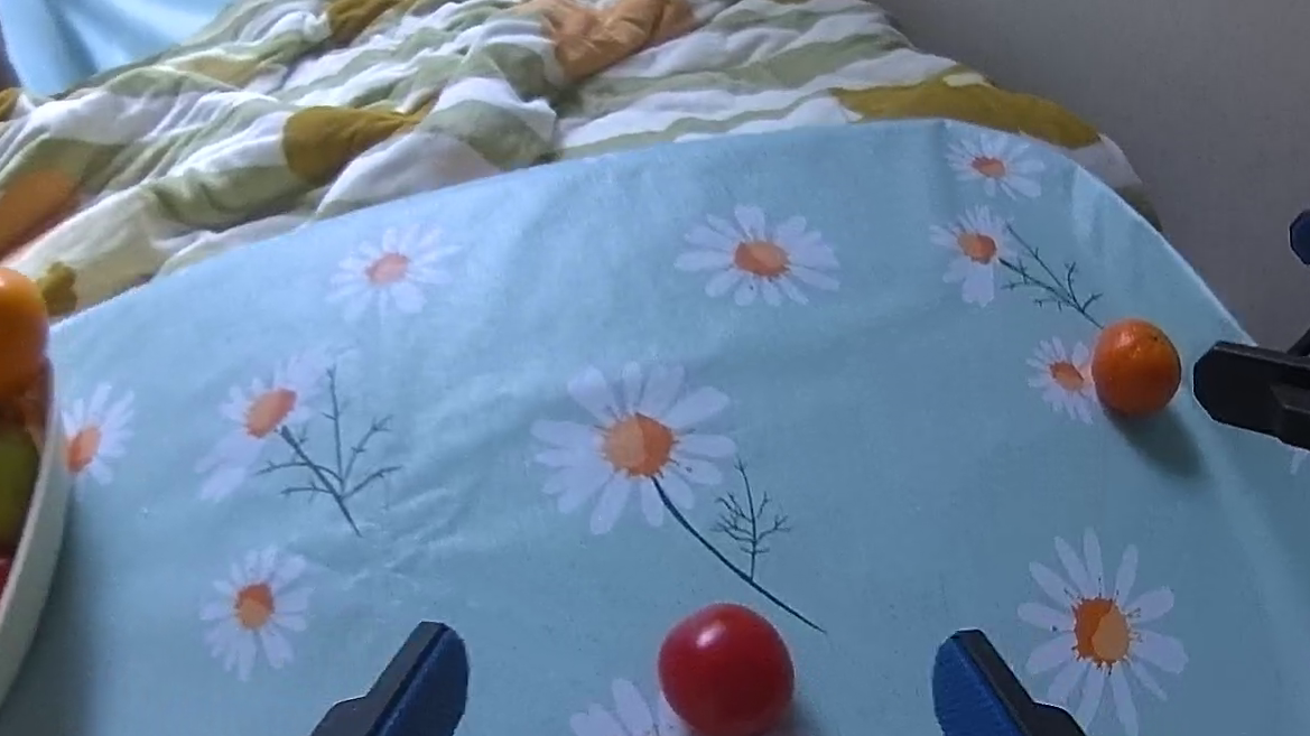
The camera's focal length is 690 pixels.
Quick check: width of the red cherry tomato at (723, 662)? 1.2 inches
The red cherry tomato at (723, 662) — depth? 5.8 inches
